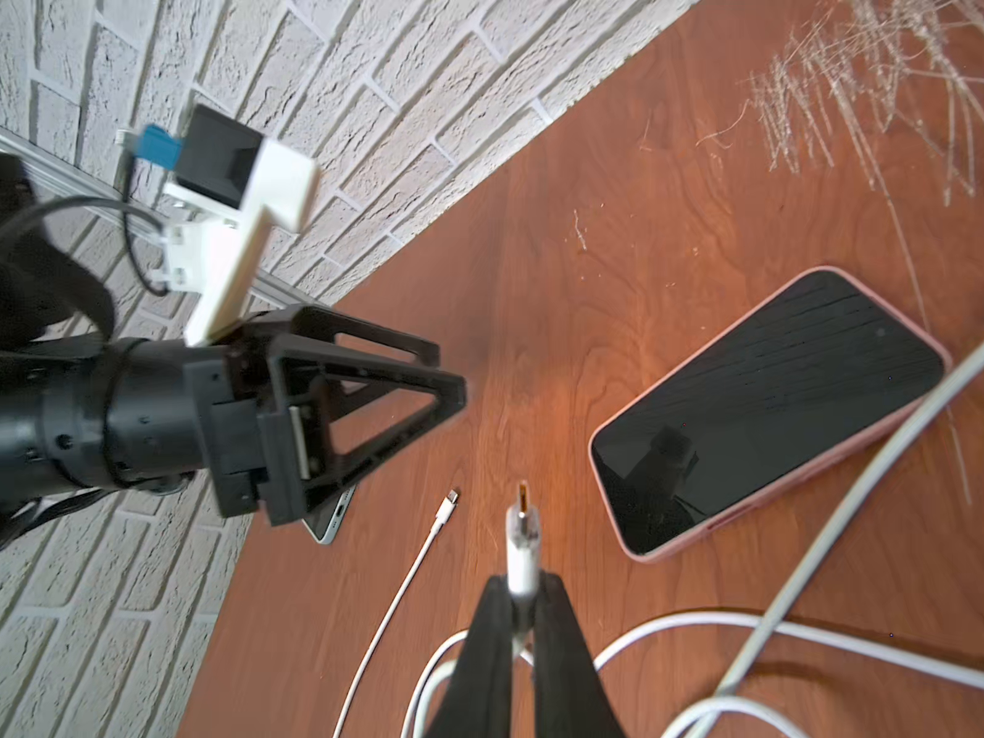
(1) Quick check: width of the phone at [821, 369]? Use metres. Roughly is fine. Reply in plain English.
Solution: Just about 0.08 m.
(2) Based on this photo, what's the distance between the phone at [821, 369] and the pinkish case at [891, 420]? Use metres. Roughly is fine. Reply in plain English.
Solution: My estimate is 0.03 m.
